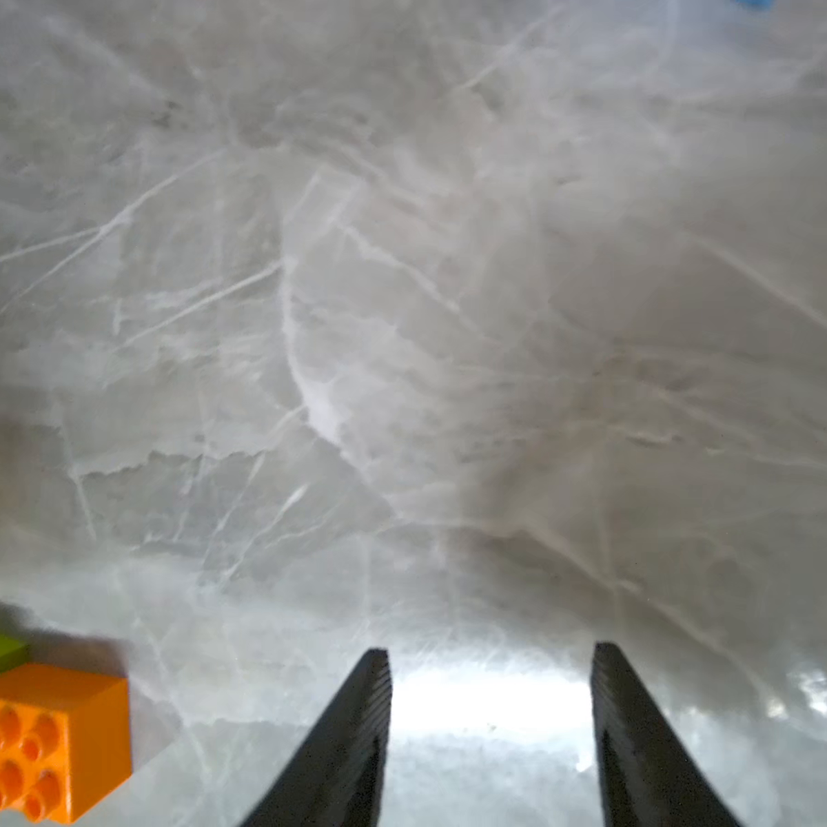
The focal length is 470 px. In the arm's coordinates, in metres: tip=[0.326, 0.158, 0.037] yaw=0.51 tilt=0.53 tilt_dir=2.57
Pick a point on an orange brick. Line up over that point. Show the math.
Orange brick: pixel (38, 728)
Where the gripper would land: (510, 618)
Offset right in the picture ≈ -0.139 m
Offset up in the picture ≈ -0.038 m
Picture right, in the arm's axes = (cos(yaw), sin(yaw)) = (cos(0.51), sin(0.51)) = (0.873, 0.488)
Picture up, in the arm's axes = (-sin(yaw), cos(yaw)) = (-0.488, 0.873)
Move = offset right · picture right + offset up · picture up = -0.139 · (0.873, 0.488) + (-0.038) · (-0.488, 0.873) = (-0.103, -0.101) m
Goal = tip + move = (0.326, 0.158) + (-0.103, -0.101) = (0.223, 0.057) m
Distance to move = √((-0.103)² + (-0.101)²) = 0.144 m
Lined up already (within 0.02 m)? 0.144 ≥ 0.02, so no
